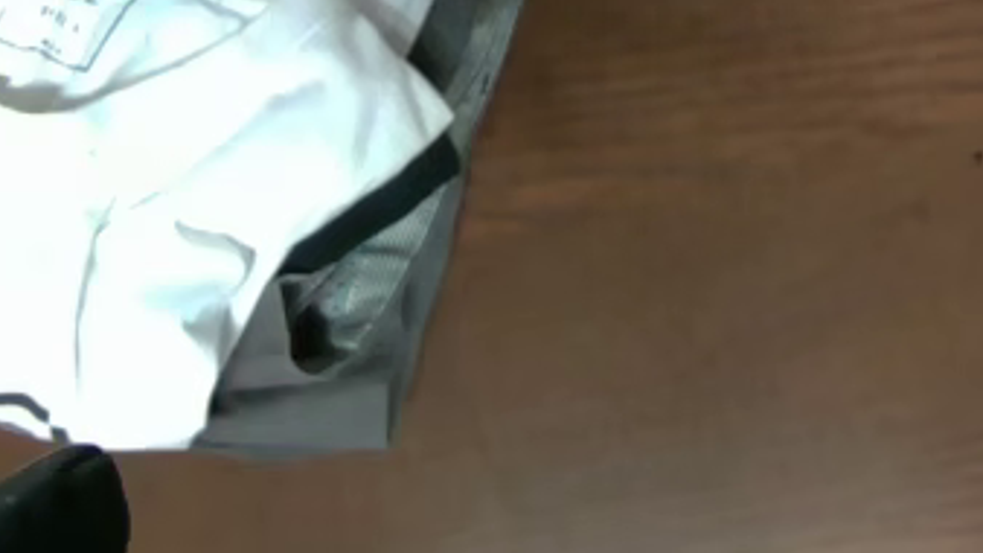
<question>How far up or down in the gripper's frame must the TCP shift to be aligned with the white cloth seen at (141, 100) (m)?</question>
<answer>Down 0.052 meters.</answer>
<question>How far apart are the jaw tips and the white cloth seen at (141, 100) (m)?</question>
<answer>Approximately 0.275 meters.</answer>
